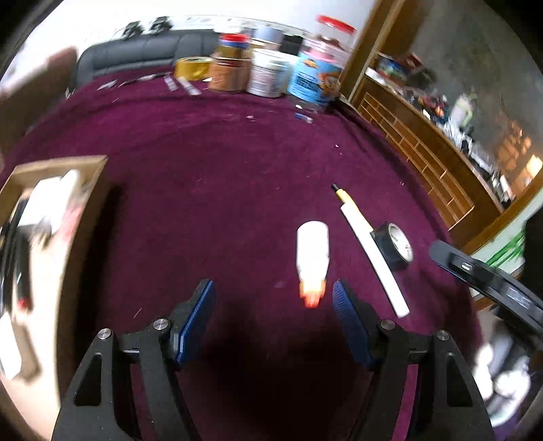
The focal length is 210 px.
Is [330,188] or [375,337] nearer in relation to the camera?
[375,337]

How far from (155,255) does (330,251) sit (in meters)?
0.16

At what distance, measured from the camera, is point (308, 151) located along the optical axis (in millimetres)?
289

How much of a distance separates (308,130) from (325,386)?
1.188 ft

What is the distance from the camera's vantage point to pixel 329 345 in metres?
0.14

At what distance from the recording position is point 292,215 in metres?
0.21

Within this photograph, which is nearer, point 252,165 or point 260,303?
point 260,303

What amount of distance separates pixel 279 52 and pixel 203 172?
0.36 meters

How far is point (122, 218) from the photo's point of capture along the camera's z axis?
153 millimetres

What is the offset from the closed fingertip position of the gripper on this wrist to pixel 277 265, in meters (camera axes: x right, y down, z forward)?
(0.005, -0.004, 0.042)

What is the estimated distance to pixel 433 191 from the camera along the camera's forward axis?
2.352 ft

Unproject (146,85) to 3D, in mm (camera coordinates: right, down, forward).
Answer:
(-281, -321, 318)

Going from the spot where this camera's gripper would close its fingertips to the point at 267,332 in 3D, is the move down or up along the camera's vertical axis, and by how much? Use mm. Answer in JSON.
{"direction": "down", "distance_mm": 41}

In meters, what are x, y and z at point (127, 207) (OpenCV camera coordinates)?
(-0.137, -0.020, 0.161)

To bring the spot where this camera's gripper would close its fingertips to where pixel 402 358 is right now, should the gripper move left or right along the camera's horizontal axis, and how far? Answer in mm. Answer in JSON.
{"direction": "right", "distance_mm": 46}

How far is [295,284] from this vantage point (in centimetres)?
16.7

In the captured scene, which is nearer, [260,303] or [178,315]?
[178,315]

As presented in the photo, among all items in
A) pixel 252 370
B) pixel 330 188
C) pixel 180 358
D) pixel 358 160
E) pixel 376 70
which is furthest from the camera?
pixel 376 70

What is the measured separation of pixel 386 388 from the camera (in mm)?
42

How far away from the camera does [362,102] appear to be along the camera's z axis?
3.531ft

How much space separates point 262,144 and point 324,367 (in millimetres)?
267

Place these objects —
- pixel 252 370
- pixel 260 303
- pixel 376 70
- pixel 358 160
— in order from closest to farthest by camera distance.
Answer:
pixel 252 370 → pixel 260 303 → pixel 358 160 → pixel 376 70

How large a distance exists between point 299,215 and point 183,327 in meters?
0.16

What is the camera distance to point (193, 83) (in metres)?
0.35

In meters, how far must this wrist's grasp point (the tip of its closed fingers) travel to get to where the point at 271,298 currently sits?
0.03

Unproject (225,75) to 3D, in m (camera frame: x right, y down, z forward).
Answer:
(-0.094, -0.303, 0.322)

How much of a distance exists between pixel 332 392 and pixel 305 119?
0.41 m
